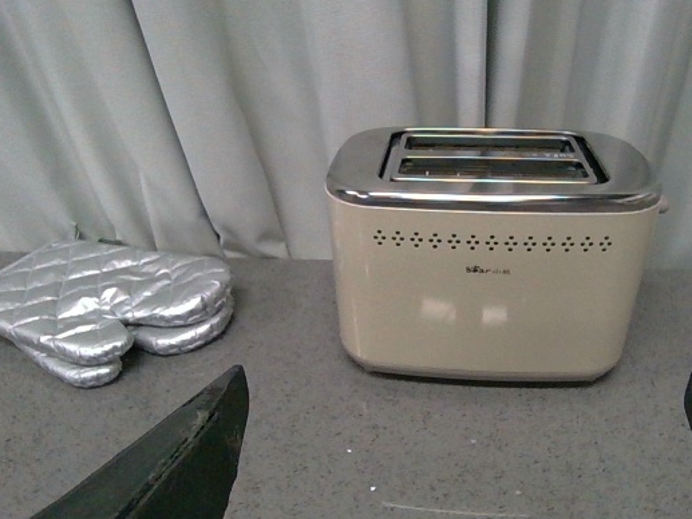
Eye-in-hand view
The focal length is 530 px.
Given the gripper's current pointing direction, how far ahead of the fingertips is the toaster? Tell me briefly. 26.2 centimetres forward.
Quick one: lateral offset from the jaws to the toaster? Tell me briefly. Roughly 4.7 centimetres right for the toaster.
